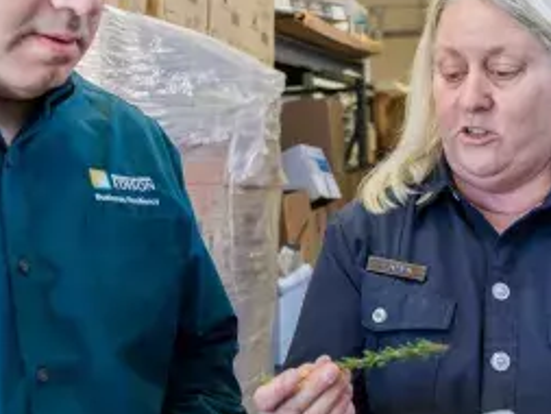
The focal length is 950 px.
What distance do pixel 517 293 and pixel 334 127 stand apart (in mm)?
3687

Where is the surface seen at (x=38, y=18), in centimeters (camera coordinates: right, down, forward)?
(-25, -20, 100)

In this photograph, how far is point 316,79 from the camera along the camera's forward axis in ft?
20.0

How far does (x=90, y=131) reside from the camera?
118 cm

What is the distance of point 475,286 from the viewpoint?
135 cm

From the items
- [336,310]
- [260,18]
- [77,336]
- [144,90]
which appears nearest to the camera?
[77,336]

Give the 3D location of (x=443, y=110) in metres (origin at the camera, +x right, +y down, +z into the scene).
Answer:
(0.24, -0.14, 1.37)

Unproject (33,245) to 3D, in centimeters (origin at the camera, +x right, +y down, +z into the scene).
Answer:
(-26, 4, 105)

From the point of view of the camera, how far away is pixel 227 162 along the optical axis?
93.4 inches

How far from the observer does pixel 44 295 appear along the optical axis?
3.41 feet

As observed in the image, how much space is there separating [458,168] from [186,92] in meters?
0.92

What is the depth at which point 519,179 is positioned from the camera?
1.38 metres

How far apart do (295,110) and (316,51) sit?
48 cm

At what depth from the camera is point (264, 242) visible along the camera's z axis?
2622 mm

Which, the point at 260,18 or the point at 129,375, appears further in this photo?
the point at 260,18

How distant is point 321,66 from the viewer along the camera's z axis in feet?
17.3

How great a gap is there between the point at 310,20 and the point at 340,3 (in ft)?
3.05

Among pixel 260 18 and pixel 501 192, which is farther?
pixel 260 18

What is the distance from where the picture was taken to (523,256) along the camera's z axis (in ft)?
4.47

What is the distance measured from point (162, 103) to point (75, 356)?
110 cm

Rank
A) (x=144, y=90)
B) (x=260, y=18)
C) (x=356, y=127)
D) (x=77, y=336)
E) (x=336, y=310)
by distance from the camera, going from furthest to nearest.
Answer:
(x=356, y=127)
(x=260, y=18)
(x=144, y=90)
(x=336, y=310)
(x=77, y=336)

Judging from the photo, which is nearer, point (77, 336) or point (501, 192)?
point (77, 336)

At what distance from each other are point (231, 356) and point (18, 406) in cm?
38
